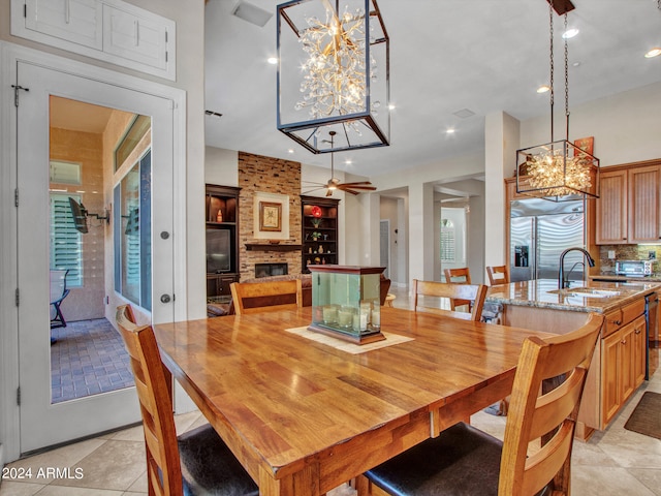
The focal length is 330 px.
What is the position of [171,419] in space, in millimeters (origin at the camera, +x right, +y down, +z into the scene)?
(-418, 450, 882)

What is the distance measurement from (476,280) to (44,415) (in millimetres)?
10222

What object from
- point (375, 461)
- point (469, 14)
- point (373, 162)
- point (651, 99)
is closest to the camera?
point (375, 461)

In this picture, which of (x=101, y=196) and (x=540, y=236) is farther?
(x=540, y=236)

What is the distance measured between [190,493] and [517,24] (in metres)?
4.31

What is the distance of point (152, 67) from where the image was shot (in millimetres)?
2389

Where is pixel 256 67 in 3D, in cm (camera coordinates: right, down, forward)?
(-89, -216, 402)

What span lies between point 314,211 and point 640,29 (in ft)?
21.2

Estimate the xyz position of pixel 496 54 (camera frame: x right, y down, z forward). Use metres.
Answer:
(1.86, -2.17, 3.75)

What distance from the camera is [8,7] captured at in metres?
1.93

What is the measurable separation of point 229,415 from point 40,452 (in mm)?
2109

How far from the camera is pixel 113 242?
2389 mm

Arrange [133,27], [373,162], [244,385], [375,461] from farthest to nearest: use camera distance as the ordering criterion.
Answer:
[373,162] > [133,27] > [244,385] > [375,461]

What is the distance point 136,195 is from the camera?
2.46 meters

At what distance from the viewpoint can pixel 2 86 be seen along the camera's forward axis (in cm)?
191

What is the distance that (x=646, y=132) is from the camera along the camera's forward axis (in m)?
4.47

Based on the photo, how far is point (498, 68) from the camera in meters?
4.05

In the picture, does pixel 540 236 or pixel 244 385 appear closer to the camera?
pixel 244 385

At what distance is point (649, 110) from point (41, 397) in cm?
702

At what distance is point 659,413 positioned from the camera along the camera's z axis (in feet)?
8.02

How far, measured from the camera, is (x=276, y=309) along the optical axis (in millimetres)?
2154

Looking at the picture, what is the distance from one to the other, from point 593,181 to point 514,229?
1.17 metres

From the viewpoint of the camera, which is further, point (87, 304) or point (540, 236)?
point (540, 236)
